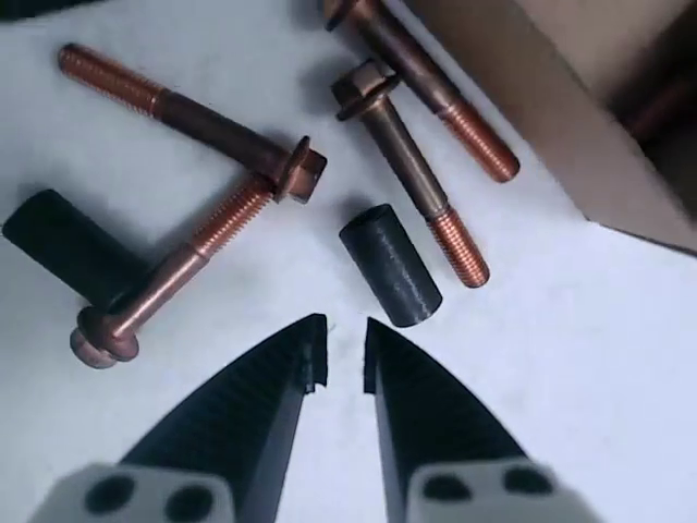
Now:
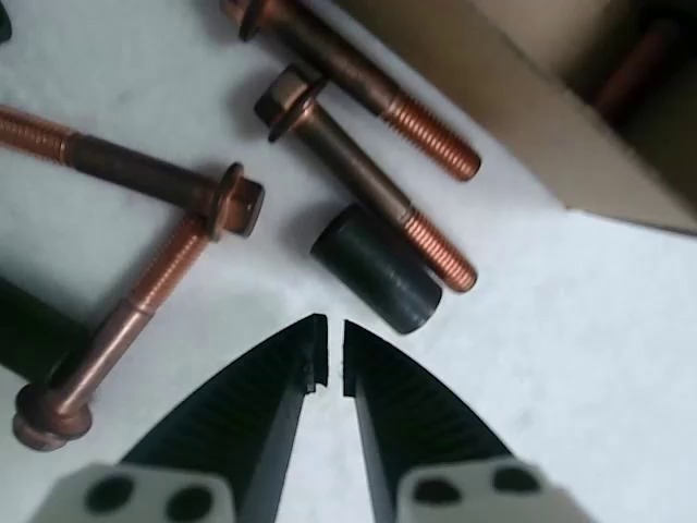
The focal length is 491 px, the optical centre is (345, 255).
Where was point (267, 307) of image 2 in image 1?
[306, 269]
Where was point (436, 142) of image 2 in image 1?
[483, 145]
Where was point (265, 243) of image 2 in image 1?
[314, 212]
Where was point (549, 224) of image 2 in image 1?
[565, 233]
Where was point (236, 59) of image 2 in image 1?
[317, 46]
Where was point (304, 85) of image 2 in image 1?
[381, 79]
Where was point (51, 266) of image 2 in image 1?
[122, 204]
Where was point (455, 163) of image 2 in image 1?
[497, 166]
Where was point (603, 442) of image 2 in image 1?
[578, 431]
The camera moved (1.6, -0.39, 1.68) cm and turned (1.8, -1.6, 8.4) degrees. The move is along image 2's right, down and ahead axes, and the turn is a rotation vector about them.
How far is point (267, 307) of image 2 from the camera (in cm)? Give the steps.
Same point in image 1: (306, 269)
Lens distortion: small
With the camera's turn undone = (306, 269) rotated by (-1.8, 1.6, -8.4) degrees = (323, 289)
Parallax in x = 323 - 267 = 56 px
Pixels from centre = 323 - 345 = -22 px
Depth = (focal length * move right - pixels from centre * move ahead) / parallax = (491 * 1.6 - (-22) * 1.68) / 56 = (785.6 - (-36.96)) / 56 = 822.56 / 56 = 14.7 cm
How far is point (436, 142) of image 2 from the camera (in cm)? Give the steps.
Same point in image 1: (483, 145)
Lens distortion: small
With the camera's turn undone = (483, 145) rotated by (-1.8, 1.6, -8.4) degrees = (480, 140)
Parallax in x = 480 - 436 = 44 px
Pixels from centre = 480 - 345 = 135 px
Depth = (focal length * move right - pixels from centre * move ahead) / parallax = (491 * 1.6 - 135 * 1.68) / 44 = (785.6 - 226.8) / 44 = 558.8 / 44 = 12.7 cm
